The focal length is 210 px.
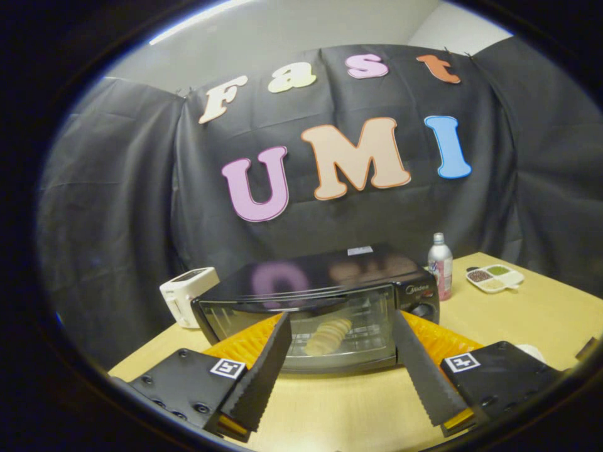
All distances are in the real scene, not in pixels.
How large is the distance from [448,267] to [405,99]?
29.38 inches

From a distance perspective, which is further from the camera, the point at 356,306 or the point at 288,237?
the point at 288,237

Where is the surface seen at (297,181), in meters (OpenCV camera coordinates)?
(-0.019, -0.185, 0.728)

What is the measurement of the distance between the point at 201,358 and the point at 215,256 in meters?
0.855

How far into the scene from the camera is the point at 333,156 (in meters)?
0.685

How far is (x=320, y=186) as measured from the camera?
0.708m

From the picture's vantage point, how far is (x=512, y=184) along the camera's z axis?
52.3cm

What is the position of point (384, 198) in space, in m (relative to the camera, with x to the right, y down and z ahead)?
(0.285, -0.112, 0.666)

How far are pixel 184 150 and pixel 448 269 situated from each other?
4.052ft

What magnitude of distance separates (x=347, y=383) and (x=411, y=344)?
25.9cm

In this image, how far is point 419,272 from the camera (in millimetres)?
210

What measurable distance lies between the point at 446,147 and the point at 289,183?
622mm

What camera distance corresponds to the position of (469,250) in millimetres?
611

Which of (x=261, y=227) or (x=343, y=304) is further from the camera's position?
(x=261, y=227)

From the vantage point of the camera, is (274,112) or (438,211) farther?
(274,112)

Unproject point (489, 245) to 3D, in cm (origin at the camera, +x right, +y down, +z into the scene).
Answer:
(77.2, 8.8, 58.6)

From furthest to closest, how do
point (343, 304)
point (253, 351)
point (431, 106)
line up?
point (431, 106) > point (343, 304) > point (253, 351)

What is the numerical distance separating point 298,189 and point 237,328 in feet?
1.908

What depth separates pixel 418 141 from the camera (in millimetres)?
610

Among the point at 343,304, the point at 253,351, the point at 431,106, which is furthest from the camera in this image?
the point at 431,106

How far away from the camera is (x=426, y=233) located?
2.127 feet

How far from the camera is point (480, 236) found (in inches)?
23.47

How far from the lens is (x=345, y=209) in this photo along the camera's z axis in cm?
70.1
